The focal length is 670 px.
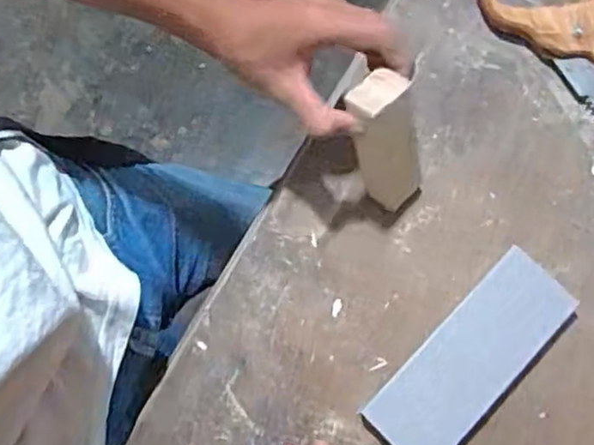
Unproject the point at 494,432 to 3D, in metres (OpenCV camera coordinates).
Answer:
(0.144, 0.150, 0.500)

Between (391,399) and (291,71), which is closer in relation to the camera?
(291,71)

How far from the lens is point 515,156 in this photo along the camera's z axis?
0.54 m

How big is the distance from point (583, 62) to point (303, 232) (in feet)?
0.88

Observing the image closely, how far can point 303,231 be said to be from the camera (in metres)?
0.53

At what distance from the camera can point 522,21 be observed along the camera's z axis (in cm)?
54.1

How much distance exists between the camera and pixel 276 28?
43.0 centimetres

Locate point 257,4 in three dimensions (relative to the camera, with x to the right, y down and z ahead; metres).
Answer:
(-0.025, -0.145, 0.438)

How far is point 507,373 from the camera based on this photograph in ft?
1.64

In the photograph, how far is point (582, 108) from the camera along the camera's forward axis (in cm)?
54.0

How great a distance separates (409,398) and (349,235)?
0.418ft

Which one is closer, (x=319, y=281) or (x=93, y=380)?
(x=93, y=380)

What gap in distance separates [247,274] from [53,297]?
17.8 cm

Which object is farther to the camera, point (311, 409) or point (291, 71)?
point (311, 409)

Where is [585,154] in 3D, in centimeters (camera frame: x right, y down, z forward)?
(23.4, -5.6, 53.8)

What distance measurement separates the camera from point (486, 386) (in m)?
0.50

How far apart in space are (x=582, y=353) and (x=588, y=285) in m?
0.05

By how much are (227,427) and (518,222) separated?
0.27 m

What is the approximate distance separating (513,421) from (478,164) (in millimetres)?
195

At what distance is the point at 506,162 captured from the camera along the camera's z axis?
21.24 inches

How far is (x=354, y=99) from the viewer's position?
435 mm
